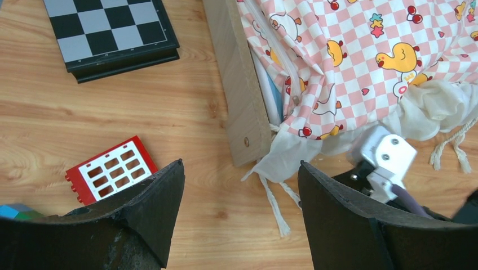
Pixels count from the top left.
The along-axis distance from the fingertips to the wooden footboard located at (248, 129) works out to 4.4 inches.
